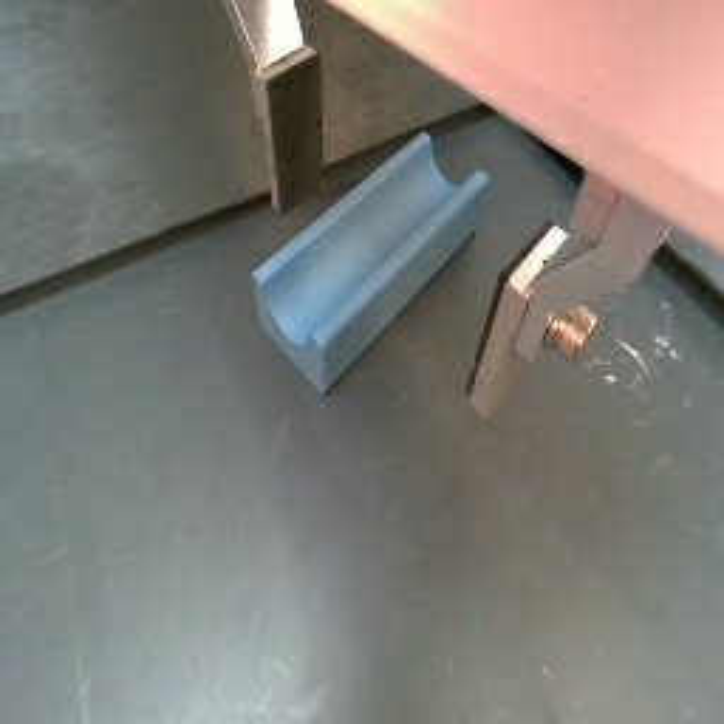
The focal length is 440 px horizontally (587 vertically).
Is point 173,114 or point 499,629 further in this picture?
point 173,114

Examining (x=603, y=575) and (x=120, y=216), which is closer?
(x=603, y=575)

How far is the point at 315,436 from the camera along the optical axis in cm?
15.8

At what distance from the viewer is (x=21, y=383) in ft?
0.550

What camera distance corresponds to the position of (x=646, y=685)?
4.85 inches

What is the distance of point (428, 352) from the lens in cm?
17.6

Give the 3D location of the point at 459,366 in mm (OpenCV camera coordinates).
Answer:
(41, 0, 173)

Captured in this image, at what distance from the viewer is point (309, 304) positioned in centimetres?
17.1

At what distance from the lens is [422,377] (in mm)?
171

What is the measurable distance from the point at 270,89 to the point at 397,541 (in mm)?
112

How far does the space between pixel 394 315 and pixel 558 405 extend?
0.068 m

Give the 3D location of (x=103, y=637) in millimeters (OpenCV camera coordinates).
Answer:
(-73, 60, 128)

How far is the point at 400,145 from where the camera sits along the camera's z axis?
0.766ft

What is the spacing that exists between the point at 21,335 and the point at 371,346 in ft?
0.468

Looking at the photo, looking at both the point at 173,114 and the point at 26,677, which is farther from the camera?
the point at 173,114

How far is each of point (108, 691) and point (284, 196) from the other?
0.412 ft

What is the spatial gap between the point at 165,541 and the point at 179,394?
0.043 meters

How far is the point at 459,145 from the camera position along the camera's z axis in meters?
0.241

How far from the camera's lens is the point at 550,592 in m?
0.134

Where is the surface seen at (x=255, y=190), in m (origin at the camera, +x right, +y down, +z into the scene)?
(-0.046, -0.061, 0.207)
